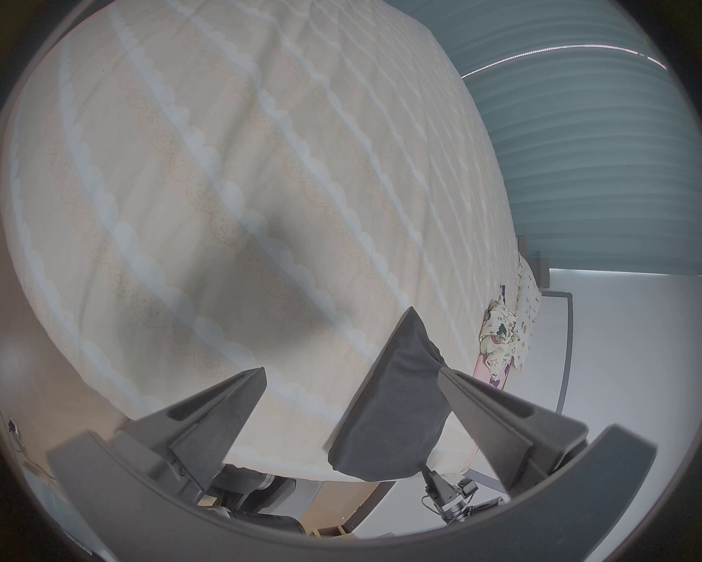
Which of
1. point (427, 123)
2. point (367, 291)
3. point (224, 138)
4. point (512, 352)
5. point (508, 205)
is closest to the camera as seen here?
point (224, 138)

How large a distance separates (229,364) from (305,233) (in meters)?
0.116

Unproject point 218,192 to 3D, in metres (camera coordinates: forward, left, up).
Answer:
(0.108, 0.091, 0.061)

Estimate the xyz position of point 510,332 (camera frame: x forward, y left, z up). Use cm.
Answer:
(47.8, -50.8, -16.3)

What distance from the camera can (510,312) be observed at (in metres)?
0.498

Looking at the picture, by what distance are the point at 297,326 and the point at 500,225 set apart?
2.885ft

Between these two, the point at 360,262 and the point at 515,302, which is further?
the point at 515,302

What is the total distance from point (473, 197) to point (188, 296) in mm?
566

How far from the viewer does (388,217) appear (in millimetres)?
212

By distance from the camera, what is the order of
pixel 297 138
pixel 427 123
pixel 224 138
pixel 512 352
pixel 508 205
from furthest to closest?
1. pixel 508 205
2. pixel 512 352
3. pixel 427 123
4. pixel 297 138
5. pixel 224 138

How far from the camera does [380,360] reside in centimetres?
20.3

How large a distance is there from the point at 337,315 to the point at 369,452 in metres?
0.189

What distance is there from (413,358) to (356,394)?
8.5 centimetres

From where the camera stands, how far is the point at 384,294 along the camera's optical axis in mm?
212

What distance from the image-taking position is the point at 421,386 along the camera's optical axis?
0.236 meters

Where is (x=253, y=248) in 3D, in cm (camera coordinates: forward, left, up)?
(12.7, 6.9, 2.3)

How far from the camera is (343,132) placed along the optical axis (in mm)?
167

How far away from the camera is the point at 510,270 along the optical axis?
0.816m

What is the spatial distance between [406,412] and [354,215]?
0.257 m

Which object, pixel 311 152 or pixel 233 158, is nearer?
pixel 233 158

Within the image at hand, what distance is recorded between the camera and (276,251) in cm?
13.8

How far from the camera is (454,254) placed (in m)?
0.327
